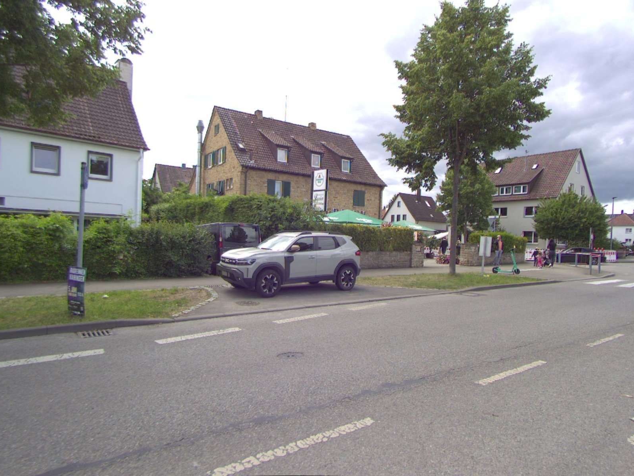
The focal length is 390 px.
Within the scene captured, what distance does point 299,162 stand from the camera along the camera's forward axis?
33.5 metres

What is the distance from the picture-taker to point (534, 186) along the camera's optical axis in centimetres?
4943

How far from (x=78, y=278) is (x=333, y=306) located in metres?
5.11

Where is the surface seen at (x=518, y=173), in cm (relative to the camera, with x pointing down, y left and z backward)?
(-793, -2586, -5172)

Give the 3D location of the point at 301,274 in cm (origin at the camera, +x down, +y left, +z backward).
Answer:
(95, 43, -1054)

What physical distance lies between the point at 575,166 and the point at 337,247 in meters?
51.1

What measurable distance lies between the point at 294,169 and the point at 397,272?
18.5 m

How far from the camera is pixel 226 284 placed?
36.1 ft

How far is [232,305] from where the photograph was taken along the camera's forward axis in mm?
8342

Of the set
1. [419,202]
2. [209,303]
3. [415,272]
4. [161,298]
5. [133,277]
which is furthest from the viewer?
[419,202]

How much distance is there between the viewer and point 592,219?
4108cm

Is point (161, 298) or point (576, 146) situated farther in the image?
point (576, 146)

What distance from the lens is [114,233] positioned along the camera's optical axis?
478 inches

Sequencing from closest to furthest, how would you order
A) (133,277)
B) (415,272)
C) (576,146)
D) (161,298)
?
1. (161,298)
2. (133,277)
3. (415,272)
4. (576,146)

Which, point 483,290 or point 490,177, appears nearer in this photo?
point 483,290

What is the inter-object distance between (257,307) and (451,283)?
7712 mm

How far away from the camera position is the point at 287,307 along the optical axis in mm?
8438

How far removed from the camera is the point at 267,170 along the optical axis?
30.9 meters

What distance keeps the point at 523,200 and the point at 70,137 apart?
160 ft

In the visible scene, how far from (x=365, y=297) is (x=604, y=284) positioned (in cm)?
1020

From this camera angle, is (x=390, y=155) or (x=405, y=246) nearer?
(x=390, y=155)

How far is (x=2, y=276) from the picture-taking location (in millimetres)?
10242

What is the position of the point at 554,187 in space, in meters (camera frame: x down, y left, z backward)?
(-5.74, -27.77, -47.26)
